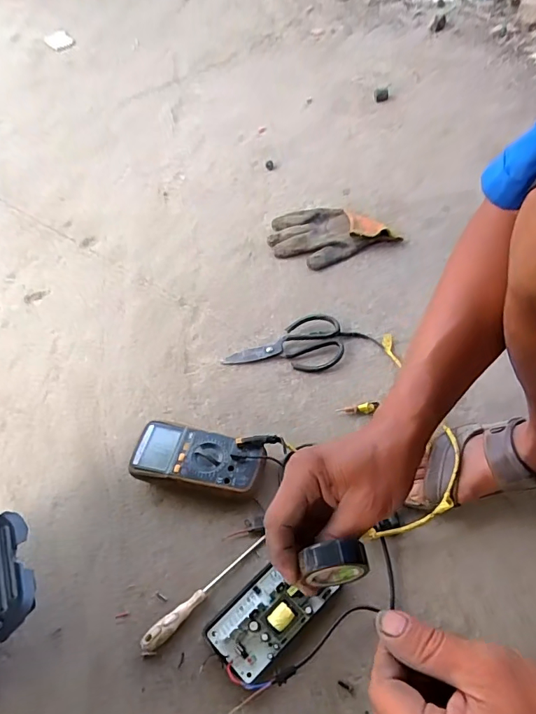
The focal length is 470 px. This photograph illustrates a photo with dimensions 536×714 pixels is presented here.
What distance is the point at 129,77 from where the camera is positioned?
54.66 inches

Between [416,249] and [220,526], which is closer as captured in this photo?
[220,526]

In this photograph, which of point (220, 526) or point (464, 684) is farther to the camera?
point (220, 526)

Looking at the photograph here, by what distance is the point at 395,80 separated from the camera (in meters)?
1.205

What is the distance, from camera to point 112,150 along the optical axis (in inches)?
51.78

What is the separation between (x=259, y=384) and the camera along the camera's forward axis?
78.9cm

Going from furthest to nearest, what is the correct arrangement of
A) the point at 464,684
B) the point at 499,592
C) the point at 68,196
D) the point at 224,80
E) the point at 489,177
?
the point at 224,80 > the point at 68,196 > the point at 499,592 > the point at 489,177 > the point at 464,684

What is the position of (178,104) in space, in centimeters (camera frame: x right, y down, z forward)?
(-21.5, -61.3, 133.5)

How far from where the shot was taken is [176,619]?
0.552 meters

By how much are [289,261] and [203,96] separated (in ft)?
2.150

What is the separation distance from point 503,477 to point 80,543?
585 mm

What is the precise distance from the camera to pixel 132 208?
115.4cm

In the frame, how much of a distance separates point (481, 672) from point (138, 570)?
527 mm

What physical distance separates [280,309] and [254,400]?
0.195m

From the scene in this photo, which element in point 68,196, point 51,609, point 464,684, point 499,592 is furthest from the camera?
point 68,196

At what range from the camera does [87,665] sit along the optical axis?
0.552m

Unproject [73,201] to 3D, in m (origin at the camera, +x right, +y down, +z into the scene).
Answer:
(-0.432, -0.334, 1.181)

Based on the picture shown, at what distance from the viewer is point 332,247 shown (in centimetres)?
93.1

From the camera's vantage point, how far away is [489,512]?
57.5cm

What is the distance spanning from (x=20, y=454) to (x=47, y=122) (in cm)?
92.7

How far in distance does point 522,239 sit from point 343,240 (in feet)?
2.258

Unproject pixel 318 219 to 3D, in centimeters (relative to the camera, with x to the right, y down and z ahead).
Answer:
(10.5, -26.0, 98.8)

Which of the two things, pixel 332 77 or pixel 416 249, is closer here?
pixel 416 249
